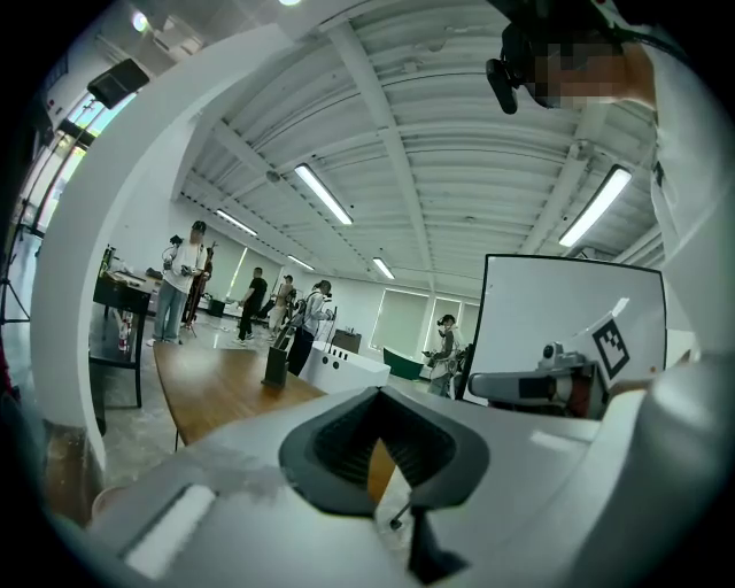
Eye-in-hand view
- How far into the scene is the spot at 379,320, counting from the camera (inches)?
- 185.5 inches.
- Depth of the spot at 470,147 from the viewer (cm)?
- 121.8 centimeters.
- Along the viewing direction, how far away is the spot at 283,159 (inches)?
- 74.6 inches.
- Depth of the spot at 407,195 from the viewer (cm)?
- 187.6 centimeters.
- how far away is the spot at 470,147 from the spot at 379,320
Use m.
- 4.133 meters.
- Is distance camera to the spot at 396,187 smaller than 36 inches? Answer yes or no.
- No.
